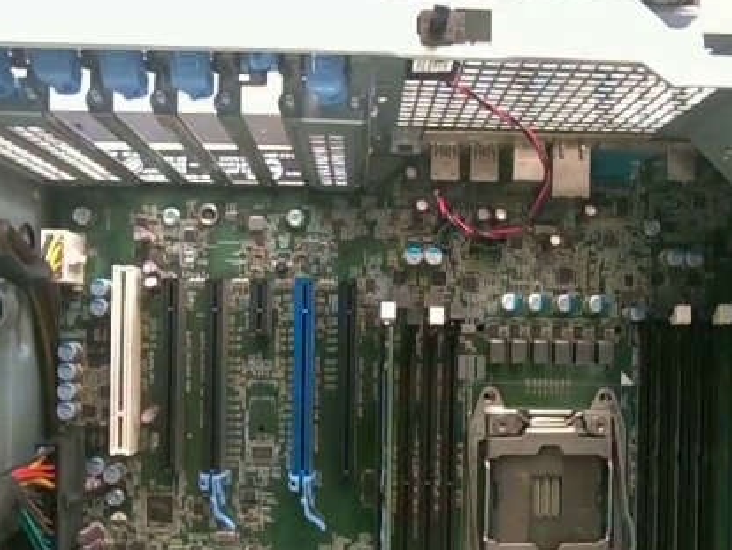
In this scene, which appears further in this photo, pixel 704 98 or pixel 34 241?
pixel 34 241

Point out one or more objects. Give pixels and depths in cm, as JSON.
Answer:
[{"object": "socket", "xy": [549, 497], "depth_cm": 32.4}]

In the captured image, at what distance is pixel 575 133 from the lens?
307 mm

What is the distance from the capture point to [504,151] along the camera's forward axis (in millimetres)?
327

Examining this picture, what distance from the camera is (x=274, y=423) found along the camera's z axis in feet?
1.079

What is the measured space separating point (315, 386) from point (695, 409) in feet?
0.607

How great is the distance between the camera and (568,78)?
245 millimetres

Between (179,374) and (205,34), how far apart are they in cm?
18.0

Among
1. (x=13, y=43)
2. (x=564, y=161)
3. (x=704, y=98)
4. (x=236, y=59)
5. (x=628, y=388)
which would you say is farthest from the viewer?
(x=628, y=388)

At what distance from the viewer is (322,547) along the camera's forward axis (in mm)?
323

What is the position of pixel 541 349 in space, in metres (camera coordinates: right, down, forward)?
(0.084, 0.036, 0.329)

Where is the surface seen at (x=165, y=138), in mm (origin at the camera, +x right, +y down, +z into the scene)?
(-73, -49, 260)

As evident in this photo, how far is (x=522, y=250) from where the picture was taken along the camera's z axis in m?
0.338

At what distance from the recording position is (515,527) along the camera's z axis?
1.057ft

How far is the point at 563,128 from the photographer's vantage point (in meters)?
0.301

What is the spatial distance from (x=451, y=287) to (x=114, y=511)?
0.636 ft

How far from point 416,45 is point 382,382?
0.180 metres

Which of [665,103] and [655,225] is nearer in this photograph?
[665,103]
